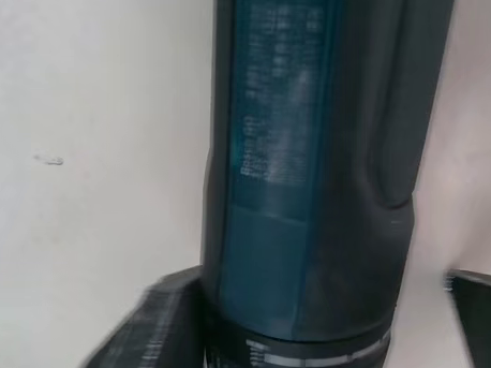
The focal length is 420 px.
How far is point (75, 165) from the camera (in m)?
0.093
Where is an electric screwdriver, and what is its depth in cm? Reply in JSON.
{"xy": [328, 62], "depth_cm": 5.9}
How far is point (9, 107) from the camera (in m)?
0.090
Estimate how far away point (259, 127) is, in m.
0.063
